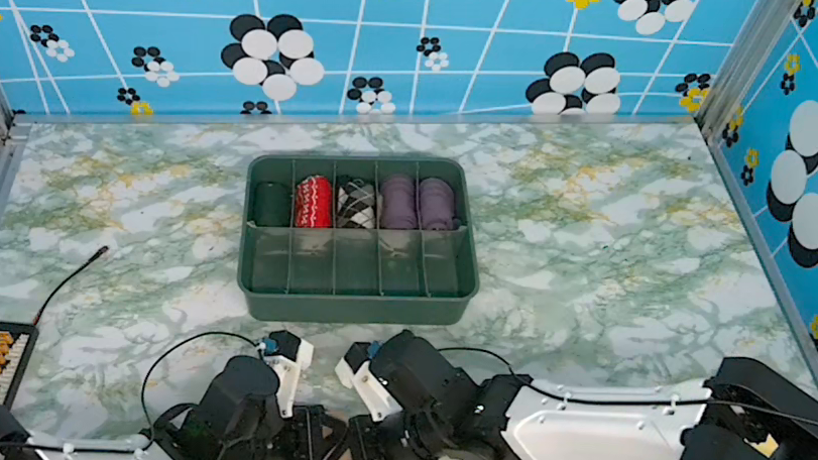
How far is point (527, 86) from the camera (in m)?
1.229
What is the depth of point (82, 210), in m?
1.113
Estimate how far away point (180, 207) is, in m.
1.116
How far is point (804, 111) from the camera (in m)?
1.041
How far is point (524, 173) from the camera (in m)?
1.156
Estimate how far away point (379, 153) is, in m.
1.185
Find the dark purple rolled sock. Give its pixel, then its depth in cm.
(436, 195), 104.6 cm
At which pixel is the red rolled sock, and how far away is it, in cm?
(315, 195), 104.9 cm
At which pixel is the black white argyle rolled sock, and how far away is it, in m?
(355, 197), 1.044 m
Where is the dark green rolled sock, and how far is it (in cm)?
(272, 201), 105.0 cm
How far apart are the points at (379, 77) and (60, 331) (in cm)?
62.2
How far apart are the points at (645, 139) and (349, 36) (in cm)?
50.7
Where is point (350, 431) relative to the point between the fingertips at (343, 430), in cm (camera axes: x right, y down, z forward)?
0.3, -3.0, -9.4
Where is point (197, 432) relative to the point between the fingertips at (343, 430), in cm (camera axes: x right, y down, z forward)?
-14.6, -5.2, -16.2
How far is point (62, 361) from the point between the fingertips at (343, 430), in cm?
37.6
